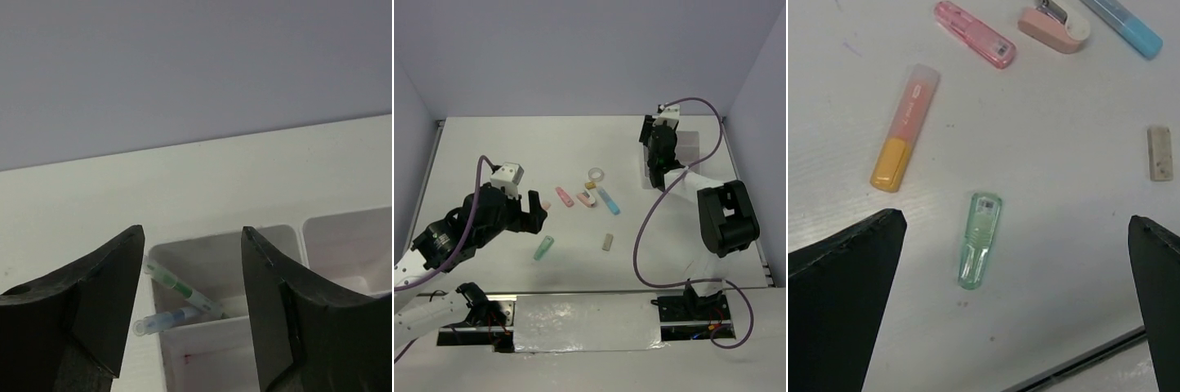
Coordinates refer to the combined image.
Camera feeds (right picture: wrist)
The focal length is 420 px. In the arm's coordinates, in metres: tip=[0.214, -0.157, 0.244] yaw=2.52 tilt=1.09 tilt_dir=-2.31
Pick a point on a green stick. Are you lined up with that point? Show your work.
Green stick: pixel (979, 254)
Where the gripper would land if lowered vertically: (964, 241)
Error right in the image ≈ 0.014 m
Error up in the image ≈ -0.011 m
Image right, in the arm's axes = (cos(yaw), sin(yaw)) = (cos(2.52), sin(2.52)) = (-0.813, 0.582)
Image up, in the arm's axes = (-sin(yaw), cos(yaw)) = (-0.582, -0.813)
Move = error right · image right + error up · image up = 0.014 · (-0.813, 0.582) + (-0.011) · (-0.582, -0.813) = (-0.005, 0.017) m
Target = tip + move = (0.214, -0.157) + (-0.005, 0.017) = (0.209, -0.140) m
Distance to move = √((-0.005)² + 0.017²) = 0.018 m
Lined up (within 0.02 m)? 0.018 < 0.02, so yes
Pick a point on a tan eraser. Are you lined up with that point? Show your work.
Tan eraser: pixel (1160, 152)
Where the gripper would land if lowered vertically: (964, 241)
Error right in the image ≈ 0.191 m
Error up in the image ≈ 0.092 m
Image right, in the arm's axes = (cos(yaw), sin(yaw)) = (cos(2.52), sin(2.52)) = (-0.813, 0.582)
Image up, in the arm's axes = (-sin(yaw), cos(yaw)) = (-0.582, -0.813)
Move = error right · image right + error up · image up = 0.191 · (-0.813, 0.582) + 0.092 · (-0.582, -0.813) = (-0.209, 0.036) m
Target = tip + move = (0.214, -0.157) + (-0.209, 0.036) = (0.005, -0.121) m
Distance to move = √((-0.209)² + 0.036²) = 0.212 m
Lined up (within 0.02 m)? 0.212 ≥ 0.02, so no
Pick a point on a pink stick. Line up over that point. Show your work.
Pink stick: pixel (974, 34)
Where the gripper would land if lowered vertically: (964, 241)
Error right in the image ≈ 0.001 m
Error up in the image ≈ 0.190 m
Image right, in the arm's axes = (cos(yaw), sin(yaw)) = (cos(2.52), sin(2.52)) = (-0.813, 0.582)
Image up, in the arm's axes = (-sin(yaw), cos(yaw)) = (-0.582, -0.813)
Move = error right · image right + error up · image up = 0.001 · (-0.813, 0.582) + 0.190 · (-0.582, -0.813) = (-0.111, -0.154) m
Target = tip + move = (0.214, -0.157) + (-0.111, -0.154) = (0.103, -0.311) m
Distance to move = √((-0.111)² + (-0.154)²) = 0.190 m
Lined up to begin with (within 0.02 m)? 0.190 ≥ 0.02, so no
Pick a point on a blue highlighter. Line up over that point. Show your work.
Blue highlighter: pixel (1115, 13)
Where the gripper would land if lowered vertically: (964, 241)
Error right in the image ≈ 0.140 m
Error up in the image ≈ 0.230 m
Image right, in the arm's axes = (cos(yaw), sin(yaw)) = (cos(2.52), sin(2.52)) = (-0.813, 0.582)
Image up, in the arm's axes = (-sin(yaw), cos(yaw)) = (-0.582, -0.813)
Move = error right · image right + error up · image up = 0.140 · (-0.813, 0.582) + 0.230 · (-0.582, -0.813) = (-0.248, -0.106) m
Target = tip + move = (0.214, -0.157) + (-0.248, -0.106) = (-0.034, -0.263) m
Distance to move = √((-0.248)² + (-0.106)²) = 0.270 m
Lined up to begin with (within 0.02 m)? 0.270 ≥ 0.02, so no
